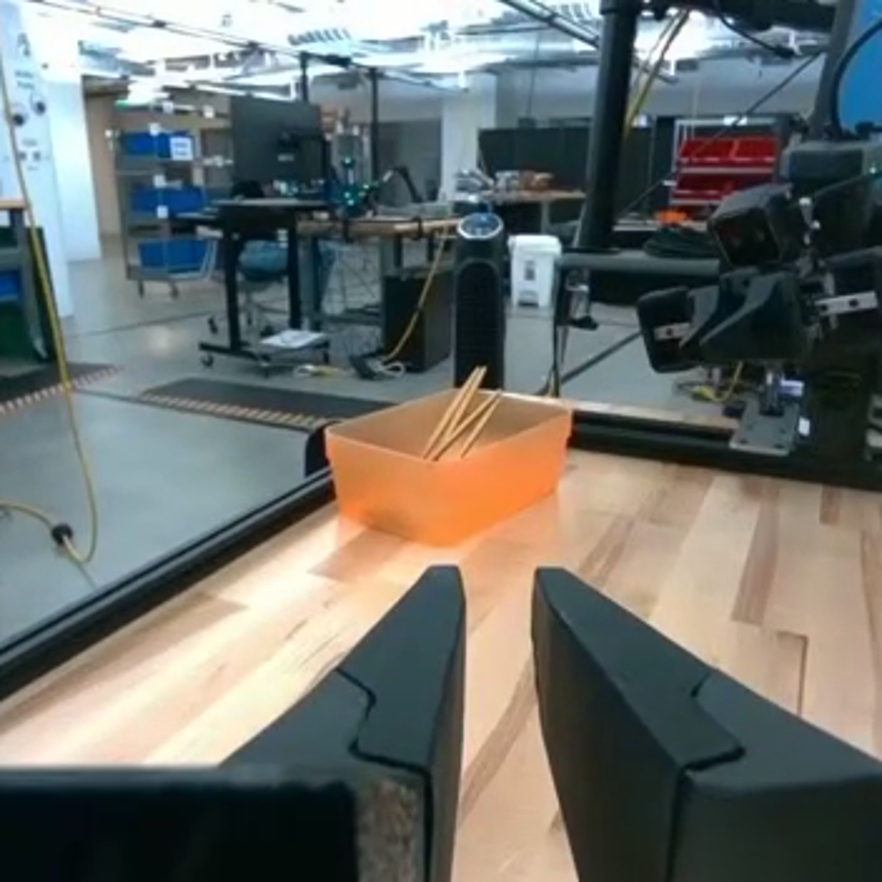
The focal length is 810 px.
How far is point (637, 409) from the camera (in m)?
0.876
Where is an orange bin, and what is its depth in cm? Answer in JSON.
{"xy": [427, 499], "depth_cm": 57.0}
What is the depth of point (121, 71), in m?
5.566
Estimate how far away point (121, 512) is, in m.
2.826
